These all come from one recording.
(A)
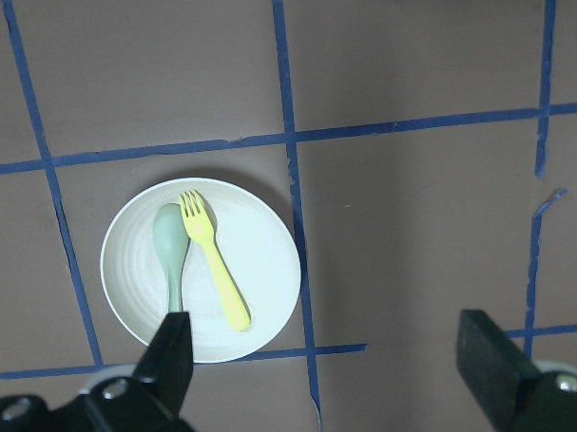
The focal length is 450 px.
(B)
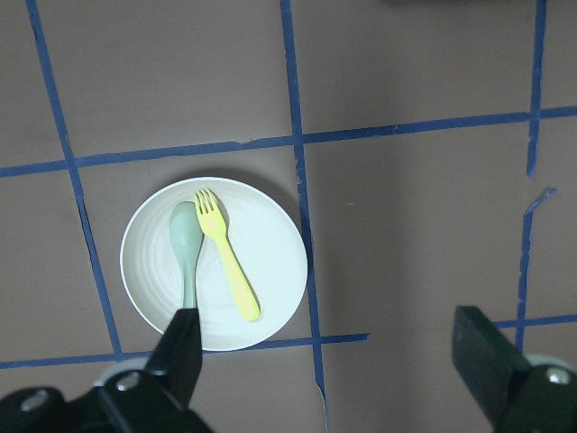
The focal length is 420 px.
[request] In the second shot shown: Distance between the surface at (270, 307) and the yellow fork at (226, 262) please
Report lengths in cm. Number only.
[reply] 7.4
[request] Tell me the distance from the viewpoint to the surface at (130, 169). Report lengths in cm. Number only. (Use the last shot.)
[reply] 44.6
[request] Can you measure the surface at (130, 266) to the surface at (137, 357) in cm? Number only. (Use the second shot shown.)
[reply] 12.9
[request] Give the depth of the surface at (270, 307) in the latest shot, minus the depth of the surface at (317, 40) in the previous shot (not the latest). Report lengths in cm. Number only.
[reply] 7.7
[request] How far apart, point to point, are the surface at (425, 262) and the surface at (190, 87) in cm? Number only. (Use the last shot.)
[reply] 31.2
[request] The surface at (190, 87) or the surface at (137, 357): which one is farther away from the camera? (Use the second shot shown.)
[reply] surface at (137, 357)
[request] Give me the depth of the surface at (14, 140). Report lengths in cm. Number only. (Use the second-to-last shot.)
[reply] 43.3
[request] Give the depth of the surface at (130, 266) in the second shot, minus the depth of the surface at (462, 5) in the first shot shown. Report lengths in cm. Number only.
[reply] 6.8
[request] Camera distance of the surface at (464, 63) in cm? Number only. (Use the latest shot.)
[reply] 41.0
